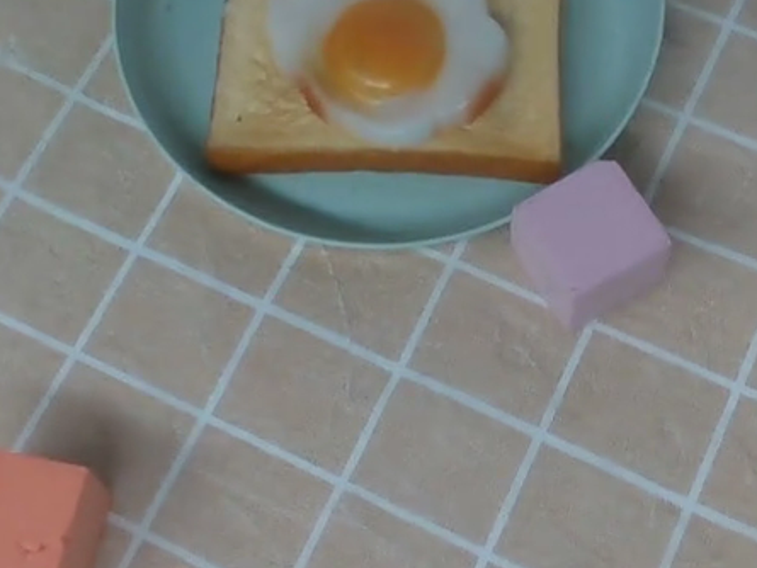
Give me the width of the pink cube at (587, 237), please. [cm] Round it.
Around 4 centimeters.
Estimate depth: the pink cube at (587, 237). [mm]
Around 462 millimeters.
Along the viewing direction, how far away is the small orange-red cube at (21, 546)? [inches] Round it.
Around 17 inches.
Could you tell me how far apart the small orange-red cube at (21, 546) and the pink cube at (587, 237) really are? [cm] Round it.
Around 19 centimeters.
